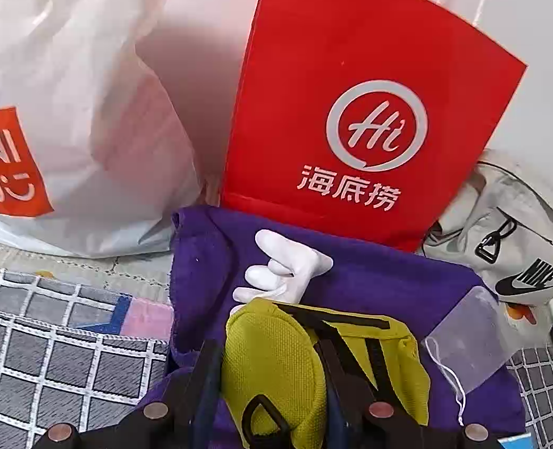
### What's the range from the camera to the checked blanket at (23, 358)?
7.2in.

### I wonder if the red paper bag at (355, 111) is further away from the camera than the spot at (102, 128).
yes

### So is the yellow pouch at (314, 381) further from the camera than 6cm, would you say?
yes

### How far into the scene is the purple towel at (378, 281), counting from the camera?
Somewhere near 13.1in.

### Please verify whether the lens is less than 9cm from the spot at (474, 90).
no

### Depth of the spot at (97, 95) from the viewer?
Somewhere near 5.8in.

